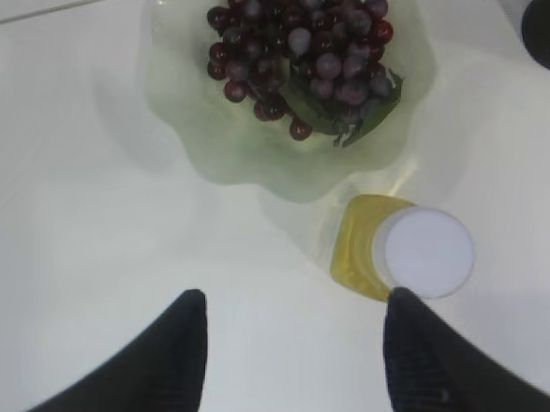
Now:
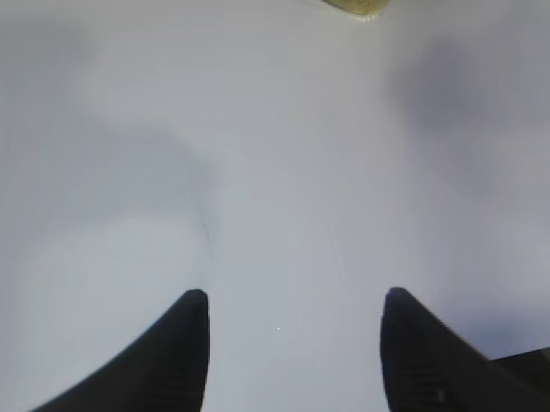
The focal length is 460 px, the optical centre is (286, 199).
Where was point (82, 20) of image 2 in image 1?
[109, 305]
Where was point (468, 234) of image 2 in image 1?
out of view
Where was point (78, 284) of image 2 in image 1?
out of view
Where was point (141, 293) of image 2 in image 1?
out of view
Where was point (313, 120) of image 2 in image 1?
[320, 384]
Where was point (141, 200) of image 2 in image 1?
out of view
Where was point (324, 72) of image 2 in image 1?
[327, 337]
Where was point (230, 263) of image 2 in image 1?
out of view
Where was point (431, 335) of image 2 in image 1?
on the gripper
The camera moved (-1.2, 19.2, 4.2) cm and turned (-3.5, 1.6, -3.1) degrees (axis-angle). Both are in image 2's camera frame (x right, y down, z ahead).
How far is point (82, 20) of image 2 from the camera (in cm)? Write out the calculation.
Same point in image 1: (109, 305)
Lens distortion: small
Corrected for the turn = (109, 305) rotated by (3.5, -1.6, 3.1) degrees = (91, 267)
Parallax in y = 267 - 20 = 247 px
Pixels from centre = 267 - 199 = 68 px
Depth = (focal length * move down - pixels from centre * move ahead) / parallax = (460 * 19.2 - 68 * 4.2) / 247 = (8832 - 285.6) / 247 = 8546.4 / 247 = 34.6 cm
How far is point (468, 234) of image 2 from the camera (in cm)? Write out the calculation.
Same point in image 1: out of view, so can't triangulate
Estimated depth: about 35.2 cm
